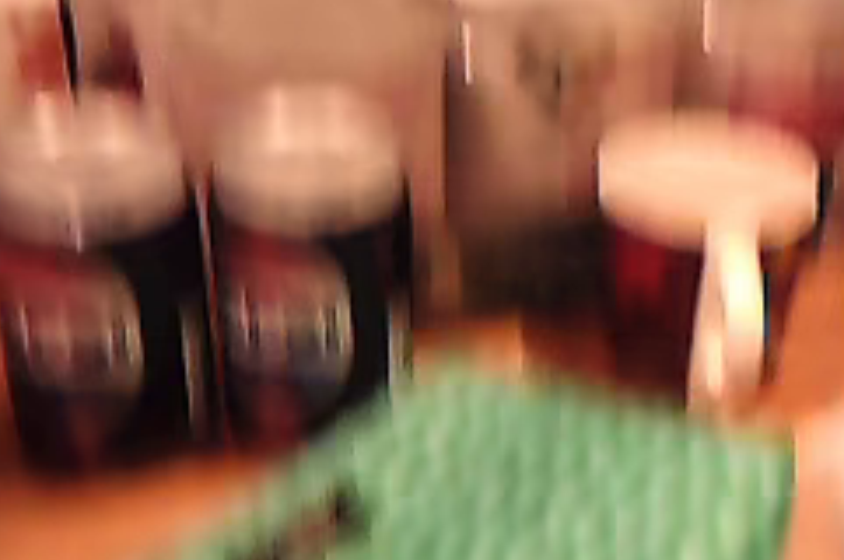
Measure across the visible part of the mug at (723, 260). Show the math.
True size ~ 7.1 cm
Edges: (607, 260), (803, 260)
Size in pixels = 803 - 607 = 196 px
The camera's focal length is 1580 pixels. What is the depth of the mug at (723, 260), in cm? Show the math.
Distance from the camera = focal length * true size / size in pixels = 1580 * 7.1 / 196 = 57.2 cm
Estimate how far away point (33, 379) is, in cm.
49.8
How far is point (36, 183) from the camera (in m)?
0.469
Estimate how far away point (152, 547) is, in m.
0.502
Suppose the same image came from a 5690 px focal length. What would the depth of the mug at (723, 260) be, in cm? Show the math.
Distance from the camera = focal length * true size / size in pixels = 5690 * 7.1 / 196 = 206.1 cm
